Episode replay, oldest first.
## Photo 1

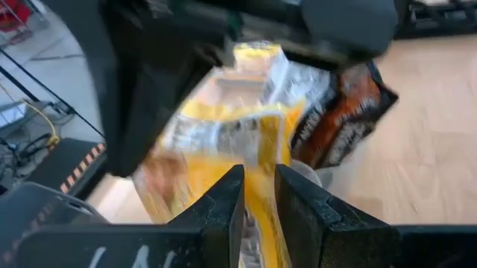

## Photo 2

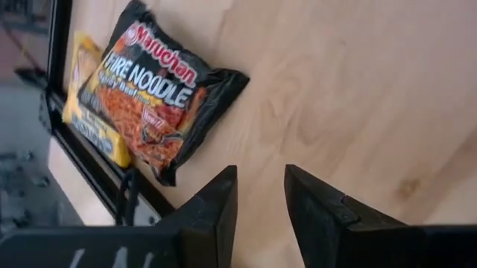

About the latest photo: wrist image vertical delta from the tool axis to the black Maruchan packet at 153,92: 1.9 cm up.
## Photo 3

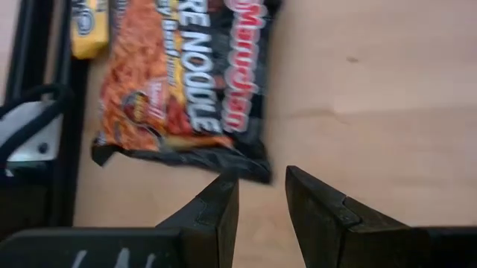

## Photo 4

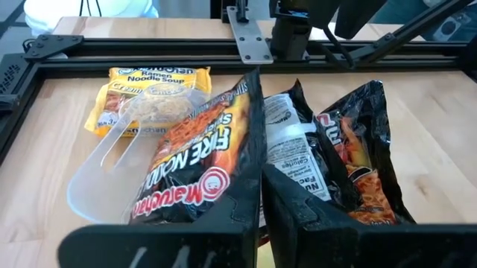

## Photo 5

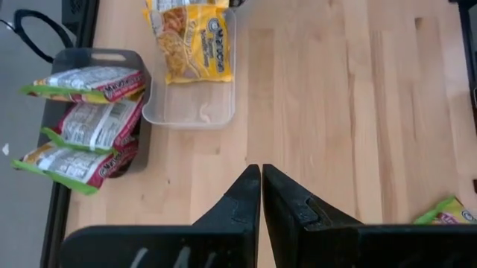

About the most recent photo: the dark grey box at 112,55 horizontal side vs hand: Left.
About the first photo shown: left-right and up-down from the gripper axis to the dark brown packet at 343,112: 5.8 cm right and 1.6 cm up.
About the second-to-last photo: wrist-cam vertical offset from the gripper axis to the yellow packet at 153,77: 2.1 cm up.
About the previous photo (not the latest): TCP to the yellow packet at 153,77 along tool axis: 21.9 cm.
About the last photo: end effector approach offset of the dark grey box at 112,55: 31.0 cm.
